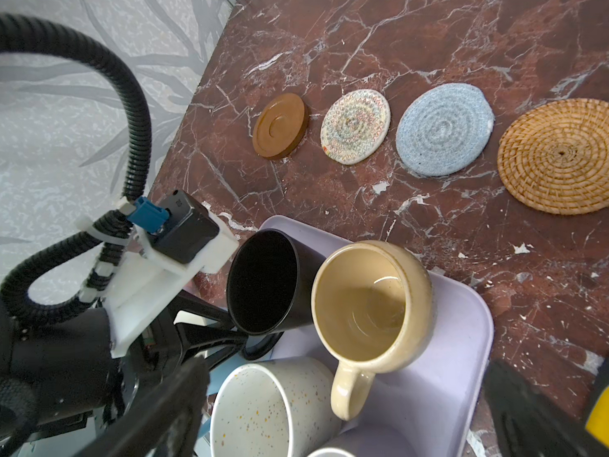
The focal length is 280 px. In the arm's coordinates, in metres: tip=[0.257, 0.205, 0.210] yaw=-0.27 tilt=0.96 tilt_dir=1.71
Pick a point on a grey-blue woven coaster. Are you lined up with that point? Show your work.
Grey-blue woven coaster: pixel (444, 133)
Where the gripper would land if lowered vertically: (447, 344)
Error right in the picture ≈ 0.028 m
Error up in the picture ≈ 0.204 m
Picture right, in the arm's axes = (cos(yaw), sin(yaw)) = (cos(-0.27), sin(-0.27)) = (0.964, -0.267)
Picture up, in the arm's axes = (-sin(yaw), cos(yaw)) = (0.267, 0.964)
Move = error right × picture right + error up × picture up = 0.028 × (0.964, -0.267) + 0.204 × (0.267, 0.964) = (0.081, 0.189) m
Goal = tip + move = (0.257, 0.205) + (0.081, 0.189) = (0.338, 0.394) m
Length of the move = √(0.081² + 0.189²) = 0.206 m
Lined up (within 0.02 m)? 0.206 ≥ 0.02, so no
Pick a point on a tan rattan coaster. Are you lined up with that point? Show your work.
Tan rattan coaster: pixel (573, 150)
Where the gripper would land if lowered vertically: (447, 344)
Error right in the picture ≈ 0.131 m
Error up in the picture ≈ 0.150 m
Picture right, in the arm's axes = (cos(yaw), sin(yaw)) = (cos(-0.27), sin(-0.27)) = (0.964, -0.267)
Picture up, in the arm's axes = (-sin(yaw), cos(yaw)) = (0.267, 0.964)
Move = error right × picture right + error up × picture up = 0.131 × (0.964, -0.267) + 0.150 × (0.267, 0.964) = (0.166, 0.110) m
Goal = tip + move = (0.257, 0.205) + (0.166, 0.110) = (0.423, 0.315) m
Length of the move = √(0.166² + 0.110²) = 0.199 m
Lined up (within 0.02 m)? 0.199 ≥ 0.02, so no
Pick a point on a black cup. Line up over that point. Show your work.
Black cup: pixel (276, 265)
Where the gripper would land if lowered vertically: (447, 344)
Error right in the picture ≈ -0.155 m
Error up in the picture ≈ 0.074 m
Picture right, in the arm's axes = (cos(yaw), sin(yaw)) = (cos(-0.27), sin(-0.27)) = (0.964, -0.267)
Picture up, in the arm's axes = (-sin(yaw), cos(yaw)) = (0.267, 0.964)
Move = error right × picture right + error up × picture up = -0.155 × (0.964, -0.267) + 0.074 × (0.267, 0.964) = (-0.130, 0.113) m
Goal = tip + move = (0.257, 0.205) + (-0.130, 0.113) = (0.127, 0.318) m
Length of the move = √((-0.130)² + 0.113²) = 0.172 m
Lined up already (within 0.02 m)? 0.172 ≥ 0.02, so no
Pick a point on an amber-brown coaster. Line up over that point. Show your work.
Amber-brown coaster: pixel (282, 124)
Where the gripper would land if lowered vertically: (447, 344)
Error right in the picture ≈ -0.212 m
Error up in the picture ≈ 0.306 m
Picture right, in the arm's axes = (cos(yaw), sin(yaw)) = (cos(-0.27), sin(-0.27)) = (0.964, -0.267)
Picture up, in the arm's axes = (-sin(yaw), cos(yaw)) = (0.267, 0.964)
Move = error right × picture right + error up × picture up = -0.212 × (0.964, -0.267) + 0.306 × (0.267, 0.964) = (-0.123, 0.352) m
Goal = tip + move = (0.257, 0.205) + (-0.123, 0.352) = (0.134, 0.557) m
Length of the move = √((-0.123)² + 0.352²) = 0.373 m
Lined up already (within 0.02 m)? 0.373 ≥ 0.02, so no
